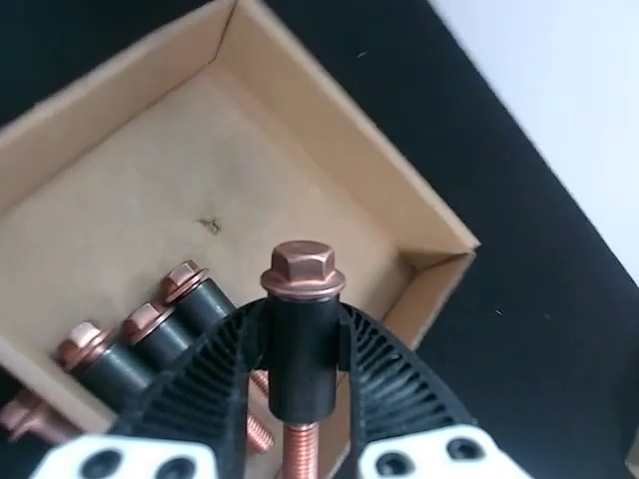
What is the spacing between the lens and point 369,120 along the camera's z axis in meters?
0.266

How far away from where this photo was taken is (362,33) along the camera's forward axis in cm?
28.2

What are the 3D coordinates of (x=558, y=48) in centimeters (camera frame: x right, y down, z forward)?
(13.8, -11.6, 27.4)

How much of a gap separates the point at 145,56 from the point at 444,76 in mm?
197

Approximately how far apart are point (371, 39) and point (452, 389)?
0.702ft

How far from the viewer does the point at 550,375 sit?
271 mm

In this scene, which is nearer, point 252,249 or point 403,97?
point 252,249

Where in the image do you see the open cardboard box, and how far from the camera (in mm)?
(328, 150), 232 mm

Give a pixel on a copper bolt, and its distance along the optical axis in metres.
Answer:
(304, 269), 0.120 metres

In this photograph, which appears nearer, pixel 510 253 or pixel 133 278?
pixel 133 278

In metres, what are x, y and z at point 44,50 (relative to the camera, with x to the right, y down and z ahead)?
(-0.129, -0.086, 0.203)

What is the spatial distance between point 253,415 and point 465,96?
0.790 feet

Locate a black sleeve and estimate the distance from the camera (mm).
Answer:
[304,364], 121 mm

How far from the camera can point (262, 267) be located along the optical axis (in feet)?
0.704

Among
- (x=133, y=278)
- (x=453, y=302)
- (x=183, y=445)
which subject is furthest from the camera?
(x=453, y=302)

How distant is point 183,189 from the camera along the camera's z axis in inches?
8.25

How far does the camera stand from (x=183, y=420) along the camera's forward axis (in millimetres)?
84

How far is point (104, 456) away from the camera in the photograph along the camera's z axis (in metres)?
0.073

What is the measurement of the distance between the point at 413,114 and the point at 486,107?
6.4cm

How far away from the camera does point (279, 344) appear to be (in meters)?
0.122
